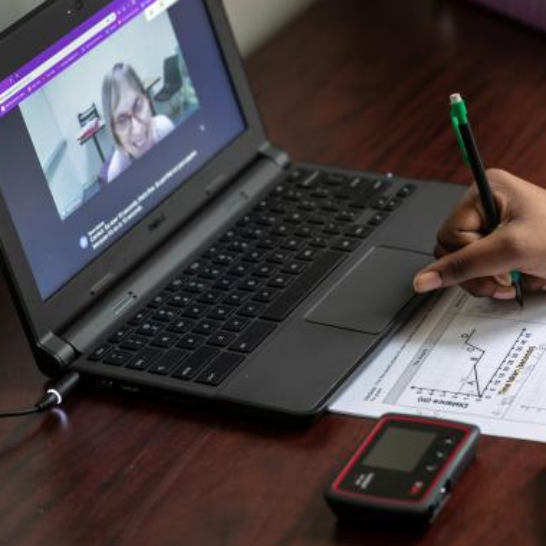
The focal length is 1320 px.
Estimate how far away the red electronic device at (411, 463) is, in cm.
103.0
